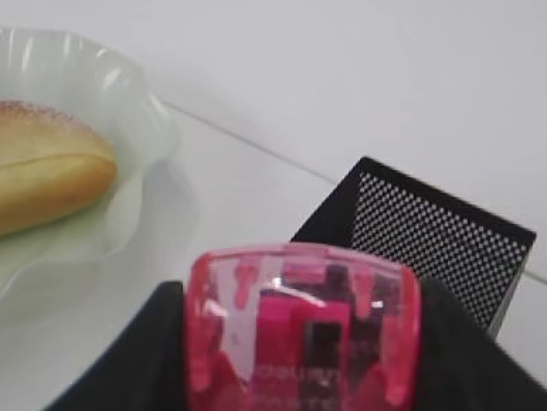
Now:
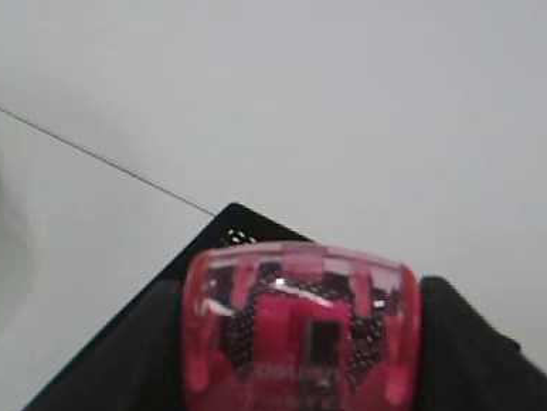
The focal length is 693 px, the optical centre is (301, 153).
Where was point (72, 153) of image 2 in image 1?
[211, 130]
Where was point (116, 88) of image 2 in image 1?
[235, 80]
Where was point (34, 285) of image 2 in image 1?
[201, 221]
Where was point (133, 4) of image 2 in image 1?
[238, 12]
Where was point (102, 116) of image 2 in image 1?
[228, 102]
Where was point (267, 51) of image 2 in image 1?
[346, 49]
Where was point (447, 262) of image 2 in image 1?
[490, 208]
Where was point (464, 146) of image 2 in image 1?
[504, 123]
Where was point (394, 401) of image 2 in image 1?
moved
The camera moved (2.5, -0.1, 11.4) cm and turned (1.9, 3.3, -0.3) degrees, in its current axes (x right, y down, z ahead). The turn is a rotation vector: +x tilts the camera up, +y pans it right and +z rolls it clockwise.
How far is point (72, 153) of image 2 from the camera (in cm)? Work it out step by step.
Same point in image 1: (211, 130)
Lens distortion: small
Without the rotation = (211, 130) rotated by (-1.9, -3.3, 0.3) degrees = (170, 152)
Shift in x = 170 - 72 = 98 px
Pixels from centre = 170 - 301 = -131 px
Depth = (focal length × move right - pixels from centre × move ahead) / shift = (693 × 2.5 - (-131) × 11.4) / 98 = (1732.5 - (-1493.4)) / 98 = 3225.9 / 98 = 32.9 cm
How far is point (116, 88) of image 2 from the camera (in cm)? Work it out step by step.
Same point in image 1: (235, 80)
Lens distortion: small
Without the rotation = (235, 80) rotated by (-1.9, -3.3, 0.3) degrees = (195, 102)
Shift in x = 195 - 116 = 79 px
Pixels from centre = 195 - 301 = -106 px
Depth = (focal length × move right - pixels from centre × move ahead) / shift = (693 × 2.5 - (-106) × 11.4) / 79 = (1732.5 - (-1208.4)) / 79 = 2940.9 / 79 = 37.2 cm
